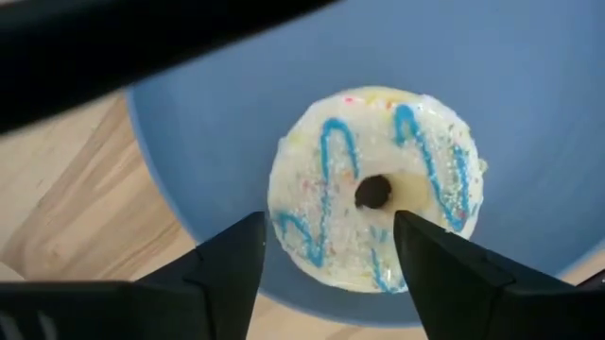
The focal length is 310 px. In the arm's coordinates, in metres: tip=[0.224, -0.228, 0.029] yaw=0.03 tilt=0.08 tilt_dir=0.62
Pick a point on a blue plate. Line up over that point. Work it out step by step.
Blue plate: pixel (529, 112)
Where the gripper would land: (331, 222)
Gap right in the picture ≈ 0.093 m
Gap up in the picture ≈ 0.035 m
Picture right, in the arm's axes = (cos(yaw), sin(yaw)) = (cos(0.03), sin(0.03)) = (1.000, 0.030)
Picture up, in the arm's axes = (-sin(yaw), cos(yaw)) = (-0.030, 1.000)
Move = gap right × picture right + gap up × picture up = 0.093 × (1.000, 0.030) + 0.035 × (-0.030, 1.000) = (0.092, 0.038) m
Target = tip + move = (0.224, -0.228) + (0.092, 0.038) = (0.316, -0.190) m
Distance to move = √(0.092² + 0.038²) = 0.100 m
Lined up before the move (within 0.02 m)? 0.100 ≥ 0.02, so no
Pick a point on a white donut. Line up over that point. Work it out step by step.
White donut: pixel (375, 189)
Where the gripper would land: (331, 222)
Gap right in the picture ≈ 0.017 m
Gap up in the picture ≈ 0.010 m
Picture right, in the arm's axes = (cos(yaw), sin(yaw)) = (cos(0.03), sin(0.03)) = (1.000, 0.030)
Picture up, in the arm's axes = (-sin(yaw), cos(yaw)) = (-0.030, 1.000)
Move = gap right × picture right + gap up × picture up = 0.017 × (1.000, 0.030) + 0.010 × (-0.030, 1.000) = (0.017, 0.011) m
Target = tip + move = (0.224, -0.228) + (0.017, 0.011) = (0.241, -0.217) m
Distance to move = √(0.017² + 0.011²) = 0.02025 m
Lined up before the move (within 0.02 m)? 0.02025 ≥ 0.02, so no
